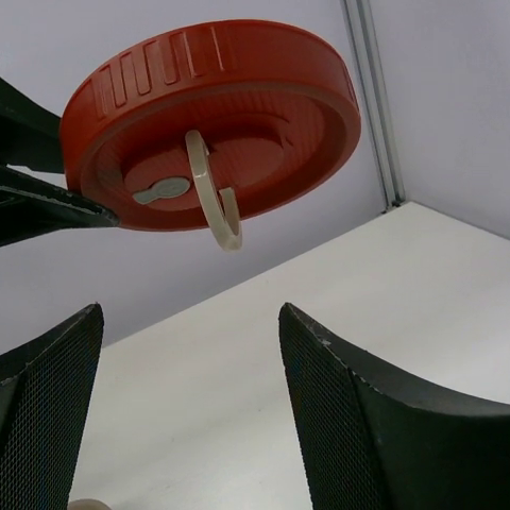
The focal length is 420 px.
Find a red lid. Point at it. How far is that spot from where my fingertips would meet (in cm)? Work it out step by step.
Where the fingertips would meet: pixel (189, 315), depth ≈ 14.9 cm
Red lid: pixel (265, 89), depth ≈ 12.0 cm
Ahead = object depth - fingertip depth = 12.0 - 14.9 = -2.9 cm
Right of the fingertips ≈ 2.3 cm
Down from the fingertips ≈ -6.9 cm
Total distance = √(ahead² + right² + down²) = √((-2.9)² + 2.3² + (-6.9)²) = 7.8 cm
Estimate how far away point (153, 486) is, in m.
0.442
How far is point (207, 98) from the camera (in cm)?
13.5
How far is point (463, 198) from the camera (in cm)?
62.7
